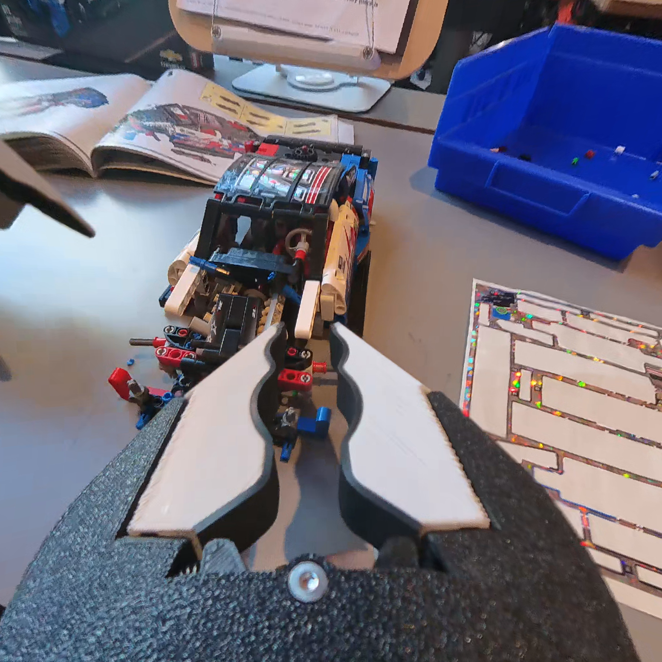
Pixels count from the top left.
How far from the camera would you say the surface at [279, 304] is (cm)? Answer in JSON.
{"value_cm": 20.3}

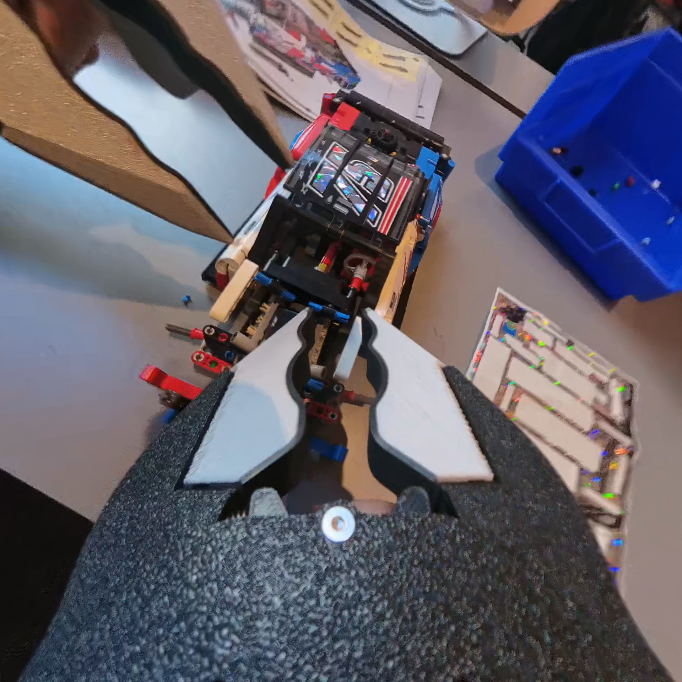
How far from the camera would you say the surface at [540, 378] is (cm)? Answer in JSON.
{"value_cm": 24.3}

